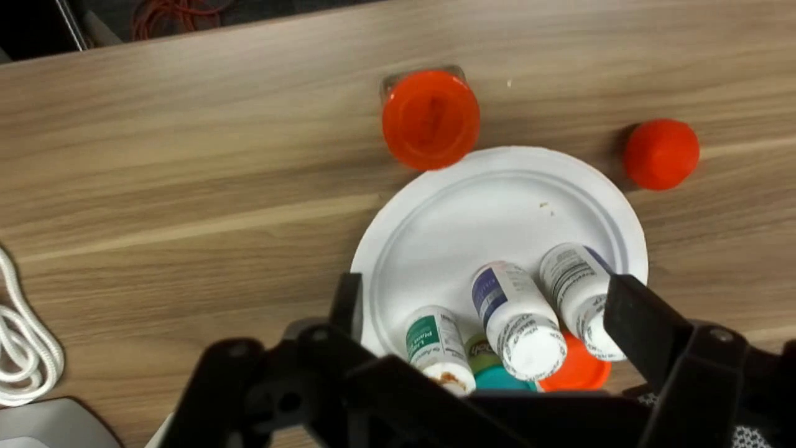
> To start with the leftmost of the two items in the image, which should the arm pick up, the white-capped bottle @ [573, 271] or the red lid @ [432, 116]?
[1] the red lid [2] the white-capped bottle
1
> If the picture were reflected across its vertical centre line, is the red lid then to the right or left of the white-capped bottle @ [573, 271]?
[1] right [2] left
1
